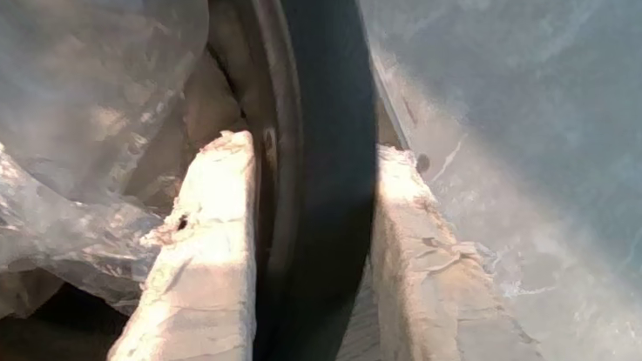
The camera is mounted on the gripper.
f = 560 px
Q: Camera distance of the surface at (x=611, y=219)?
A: It's 19.8 inches away.
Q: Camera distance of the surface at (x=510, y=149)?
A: It's 18.9 inches away.
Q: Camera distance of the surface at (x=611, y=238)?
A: It's 19.8 inches away.
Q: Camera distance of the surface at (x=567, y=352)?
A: It's 19.5 inches away.
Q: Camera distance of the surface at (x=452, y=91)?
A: It's 18.4 inches away.
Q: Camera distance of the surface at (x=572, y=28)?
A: It's 19.2 inches away.
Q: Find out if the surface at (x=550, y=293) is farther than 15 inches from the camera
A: yes
